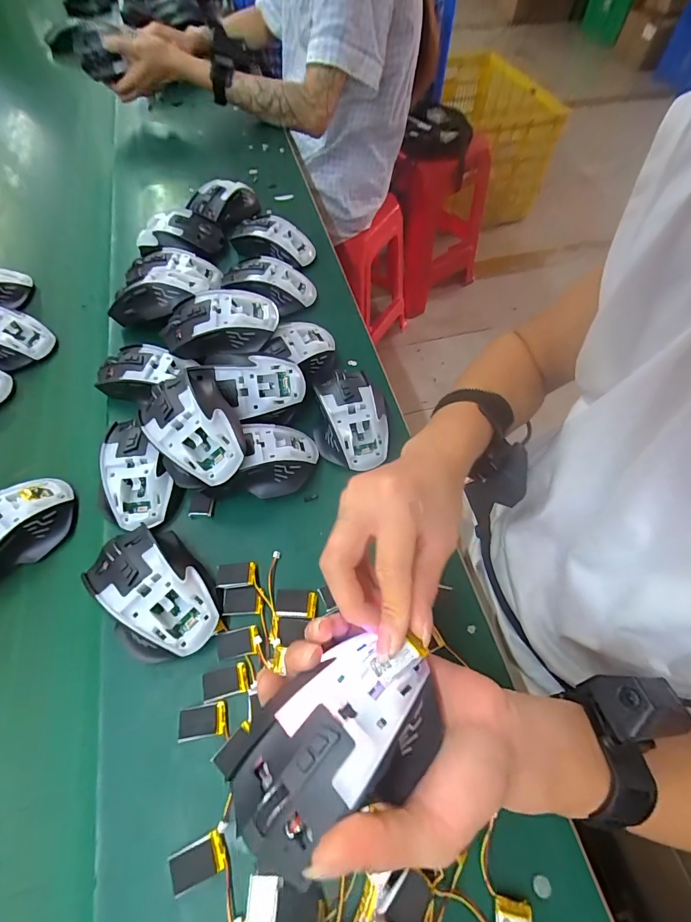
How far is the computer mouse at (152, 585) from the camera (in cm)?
31.7
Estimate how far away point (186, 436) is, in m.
0.329
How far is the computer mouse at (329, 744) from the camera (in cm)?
20.4
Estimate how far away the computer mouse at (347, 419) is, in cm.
39.9
